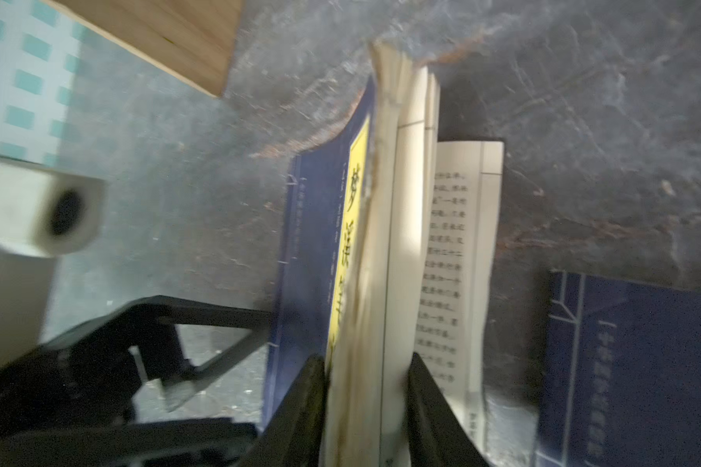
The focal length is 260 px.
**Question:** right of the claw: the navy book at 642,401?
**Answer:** Yes.

